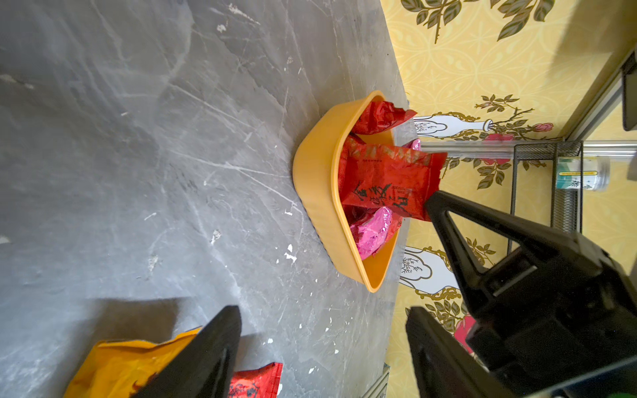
Question: Tell which is farther away: the point at (x=372, y=24) or the point at (x=134, y=58). Use a full sentence.
Answer: Of the point at (x=372, y=24) and the point at (x=134, y=58), the more distant from the viewpoint is the point at (x=372, y=24).

Question: In this picture, how far from the camera is the point at (x=559, y=264)? Give it in centimetres. Use a full sentence.
Answer: The range from the camera to the point at (x=559, y=264) is 10.6 cm.

Question: Guess how far the point at (x=61, y=77) is from the lens. Give it in centimetres. Use a full sentence.
Answer: The camera's distance to the point at (x=61, y=77) comes out to 10.6 cm.

Question: Of the point at (x=375, y=60) and the point at (x=97, y=355), is the latter farther from the camera? Return a boolean.
Answer: False

Question: What distance separates the point at (x=559, y=264) from the point at (x=134, y=58)? Give it in centimetres. Use a full sentence.
Answer: The straight-line distance between the point at (x=559, y=264) and the point at (x=134, y=58) is 24.5 cm.

Question: Between the point at (x=97, y=355) and the point at (x=61, y=77), how far is it? Give it in centimetres. Use a full sentence.
Answer: The actual distance between the point at (x=61, y=77) and the point at (x=97, y=355) is close to 13.0 cm.

Question: depth of the point at (x=346, y=326)
Give it in centimetres. Use a full sentence.
Answer: The z-distance from the camera to the point at (x=346, y=326) is 41.3 cm.

Question: The point at (x=375, y=60) from the point at (x=372, y=24), distance? Give it in centimetres. Use a full sentence.
Answer: The vector from the point at (x=375, y=60) to the point at (x=372, y=24) has a length of 5.3 cm.

